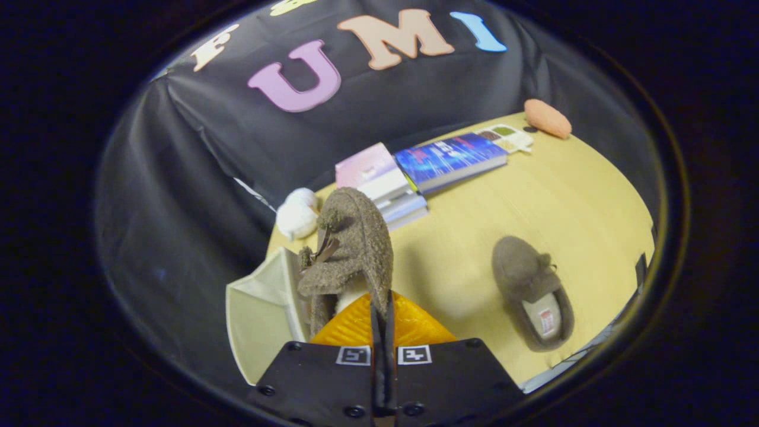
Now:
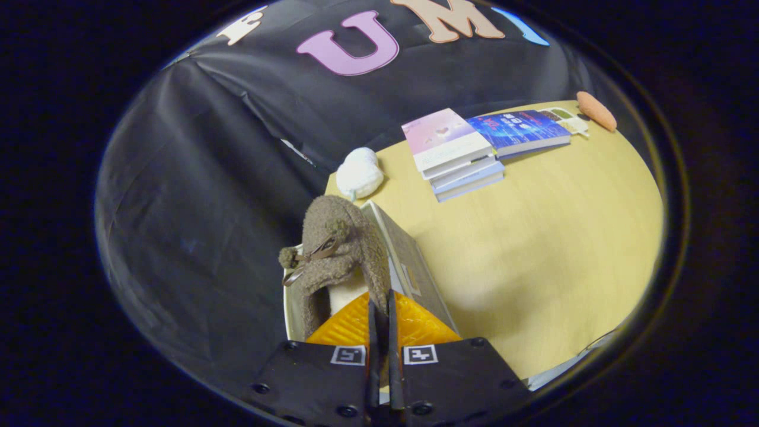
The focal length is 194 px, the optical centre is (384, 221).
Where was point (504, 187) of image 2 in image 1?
[427, 222]
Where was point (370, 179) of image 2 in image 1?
[306, 221]
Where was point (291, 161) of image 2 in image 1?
[242, 199]
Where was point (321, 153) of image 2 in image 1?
[270, 192]
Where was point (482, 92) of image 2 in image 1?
[422, 122]
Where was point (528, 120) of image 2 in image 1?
[460, 145]
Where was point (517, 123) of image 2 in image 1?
[446, 152]
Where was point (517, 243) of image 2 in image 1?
[438, 278]
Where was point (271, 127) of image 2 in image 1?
[224, 165]
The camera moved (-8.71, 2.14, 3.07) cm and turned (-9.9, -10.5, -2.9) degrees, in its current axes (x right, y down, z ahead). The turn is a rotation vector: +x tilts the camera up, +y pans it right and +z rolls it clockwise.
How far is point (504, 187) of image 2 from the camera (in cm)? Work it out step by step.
In image 1: (427, 222)
Lens distortion: too large to triangulate
Estimated depth ≈ 35.6 cm
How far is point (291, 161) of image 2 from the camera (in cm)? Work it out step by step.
In image 1: (242, 199)
Lens distortion: too large to triangulate
Estimated depth ≈ 71.8 cm
